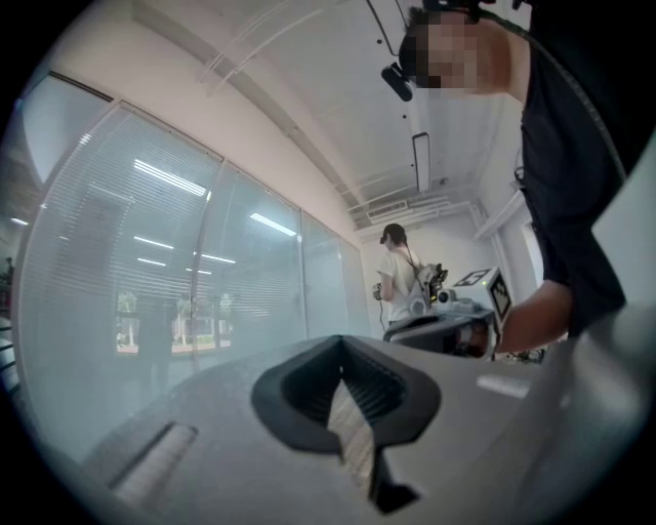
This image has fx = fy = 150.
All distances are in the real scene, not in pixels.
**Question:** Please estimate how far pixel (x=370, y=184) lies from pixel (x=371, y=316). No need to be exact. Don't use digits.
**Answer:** two hundred sixty-seven centimetres

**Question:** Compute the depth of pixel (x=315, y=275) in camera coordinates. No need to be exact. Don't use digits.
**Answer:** one hundred eighty-four centimetres

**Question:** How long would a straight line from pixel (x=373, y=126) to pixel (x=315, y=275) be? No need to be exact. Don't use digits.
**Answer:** two hundred twenty-three centimetres

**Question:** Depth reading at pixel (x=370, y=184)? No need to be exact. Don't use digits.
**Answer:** two hundred eighty-one centimetres

